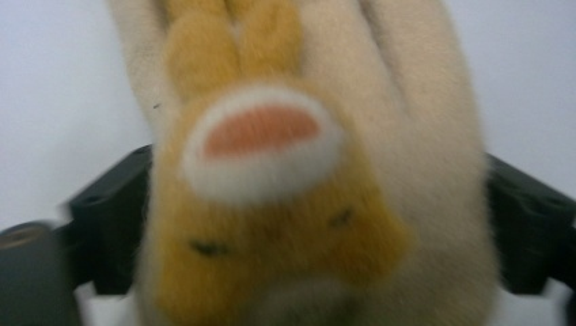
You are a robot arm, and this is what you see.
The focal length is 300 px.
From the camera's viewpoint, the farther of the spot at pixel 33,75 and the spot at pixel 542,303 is the spot at pixel 33,75.
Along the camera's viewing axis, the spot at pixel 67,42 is 11.5 cm out.
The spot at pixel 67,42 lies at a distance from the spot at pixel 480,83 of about 16.0 cm.
